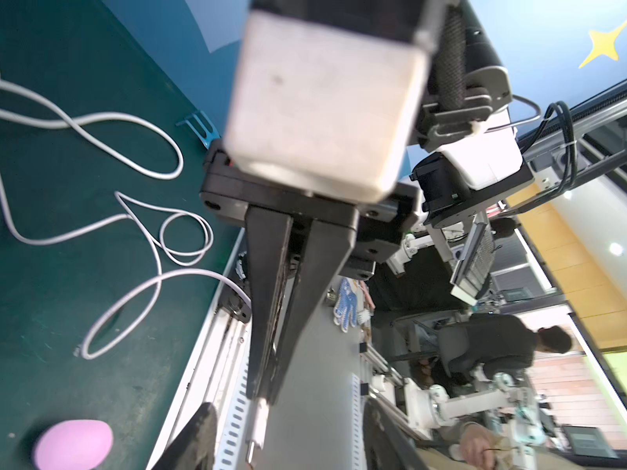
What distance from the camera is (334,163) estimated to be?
4.9 centimetres

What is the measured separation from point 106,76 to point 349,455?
2.721 feet

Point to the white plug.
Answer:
[258,414]

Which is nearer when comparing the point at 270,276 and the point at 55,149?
the point at 270,276

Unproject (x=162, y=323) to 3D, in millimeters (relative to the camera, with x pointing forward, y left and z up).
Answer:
(337, 208, -115)

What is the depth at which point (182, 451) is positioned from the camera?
0.062 metres

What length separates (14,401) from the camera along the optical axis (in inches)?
8.02

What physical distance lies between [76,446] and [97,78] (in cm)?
46.4

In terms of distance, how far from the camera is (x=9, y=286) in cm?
22.9

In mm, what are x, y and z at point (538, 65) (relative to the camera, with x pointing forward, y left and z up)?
(546, -405, 287)

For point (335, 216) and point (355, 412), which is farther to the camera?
point (355, 412)

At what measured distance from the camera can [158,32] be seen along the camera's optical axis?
510 millimetres

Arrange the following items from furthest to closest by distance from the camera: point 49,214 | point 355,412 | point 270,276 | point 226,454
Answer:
point 355,412
point 226,454
point 49,214
point 270,276

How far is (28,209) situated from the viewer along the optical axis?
0.866 feet

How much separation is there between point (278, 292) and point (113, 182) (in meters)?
0.361

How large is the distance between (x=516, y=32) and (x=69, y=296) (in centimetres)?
77.3

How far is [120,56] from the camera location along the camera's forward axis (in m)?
0.450

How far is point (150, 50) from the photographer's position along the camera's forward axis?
519 mm
